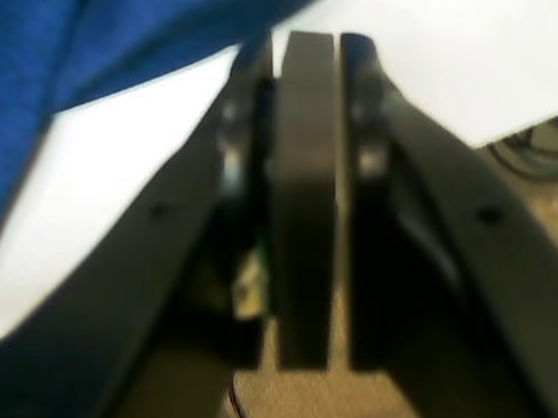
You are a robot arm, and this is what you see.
A string stretched from the point at 38,240 to the point at 454,277 would measure 203 mm.
A string stretched from the point at 394,51 to the point at 307,16 would measure 31 mm.
A string stretched from the point at 154,76 to the point at 117,36 would measure 17 mm.
